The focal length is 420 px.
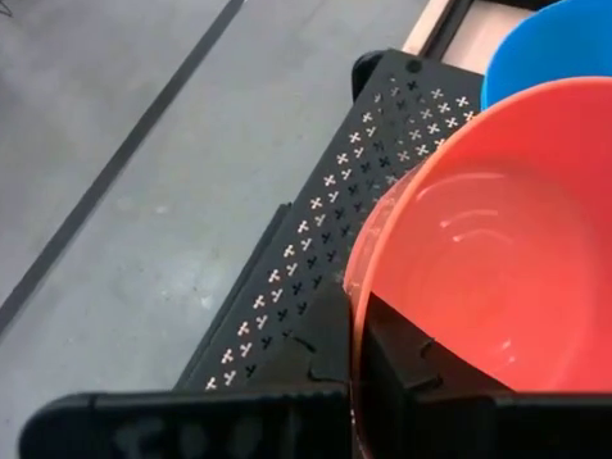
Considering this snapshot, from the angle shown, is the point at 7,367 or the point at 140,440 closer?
the point at 140,440

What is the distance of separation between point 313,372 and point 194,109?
1.70 metres

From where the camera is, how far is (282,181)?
4.671 feet

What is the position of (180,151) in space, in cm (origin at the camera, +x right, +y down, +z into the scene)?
(-46.9, -29.0, 156.5)

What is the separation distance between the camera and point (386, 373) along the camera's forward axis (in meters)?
0.07

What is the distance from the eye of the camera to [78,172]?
164.0 centimetres

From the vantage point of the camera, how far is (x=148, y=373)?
1.25m

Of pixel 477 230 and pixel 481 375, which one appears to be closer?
pixel 481 375

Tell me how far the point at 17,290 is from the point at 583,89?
178.2 centimetres

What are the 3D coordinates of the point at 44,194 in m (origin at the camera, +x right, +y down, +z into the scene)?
(-1.021, -0.138, 1.634)

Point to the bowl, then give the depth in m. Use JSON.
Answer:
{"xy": [467, 300], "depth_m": 0.143}

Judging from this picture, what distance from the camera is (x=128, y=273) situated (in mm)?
1408

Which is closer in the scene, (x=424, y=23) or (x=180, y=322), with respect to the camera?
(x=424, y=23)

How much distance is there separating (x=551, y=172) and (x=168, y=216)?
1445mm

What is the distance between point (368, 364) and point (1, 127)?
2257 millimetres

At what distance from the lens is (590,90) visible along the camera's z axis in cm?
10.6

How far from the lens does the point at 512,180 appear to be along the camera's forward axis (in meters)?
0.14

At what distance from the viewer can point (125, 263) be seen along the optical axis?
4.686 ft
